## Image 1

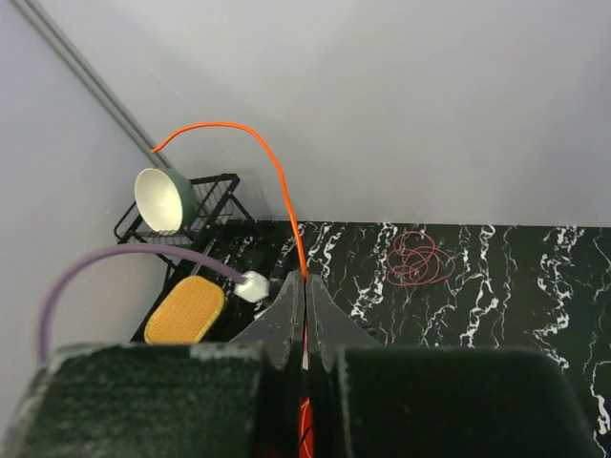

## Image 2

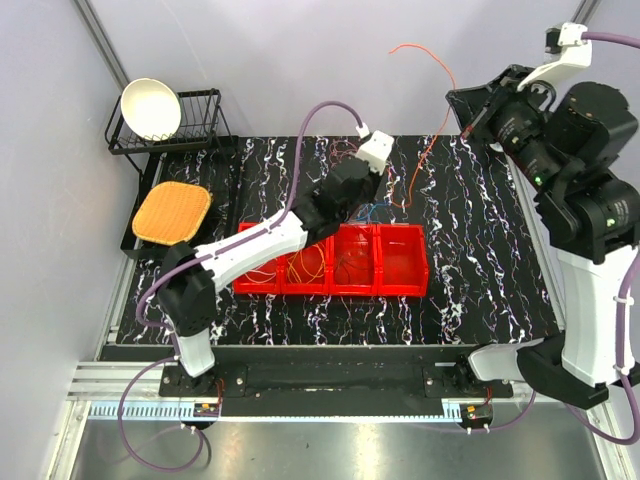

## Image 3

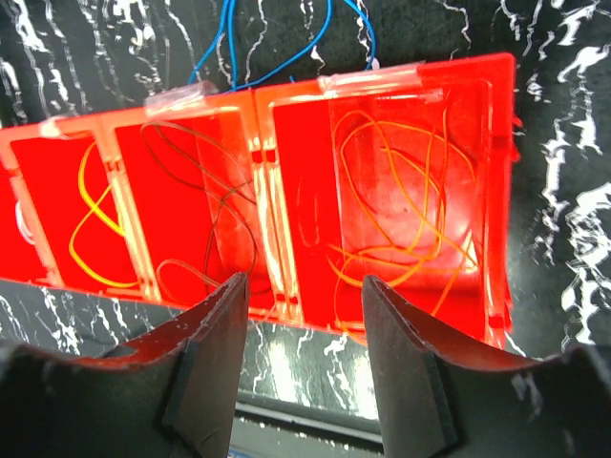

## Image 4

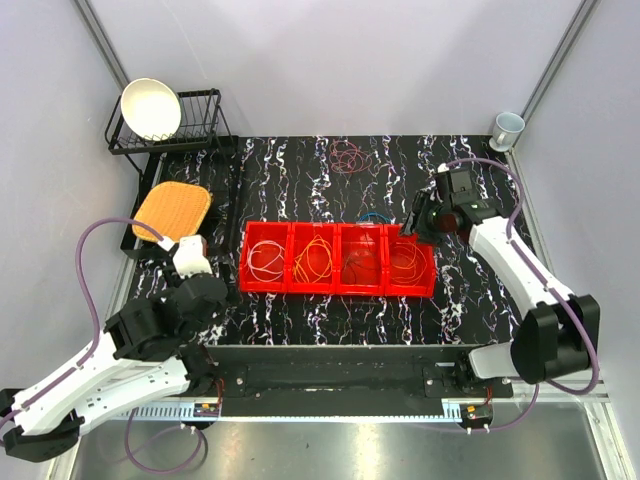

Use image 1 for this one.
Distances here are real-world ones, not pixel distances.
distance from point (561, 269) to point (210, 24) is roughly 752 mm
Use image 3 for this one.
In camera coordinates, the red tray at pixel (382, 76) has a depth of 161 mm.
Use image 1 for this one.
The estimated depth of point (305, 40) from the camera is 590 mm.
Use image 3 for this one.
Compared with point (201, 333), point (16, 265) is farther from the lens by 323 mm.
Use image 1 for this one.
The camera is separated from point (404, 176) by 754 mm.
